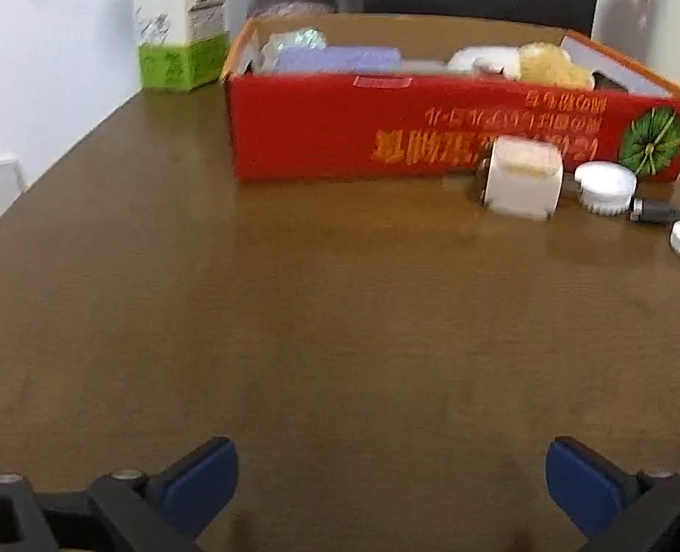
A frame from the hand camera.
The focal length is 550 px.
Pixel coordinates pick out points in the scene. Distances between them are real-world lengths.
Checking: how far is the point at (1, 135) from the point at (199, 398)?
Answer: roughly 0.821 meters
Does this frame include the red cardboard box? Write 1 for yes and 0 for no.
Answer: 1
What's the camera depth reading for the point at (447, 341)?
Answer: roughly 0.219 meters
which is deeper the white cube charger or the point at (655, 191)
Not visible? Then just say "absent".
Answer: the point at (655, 191)
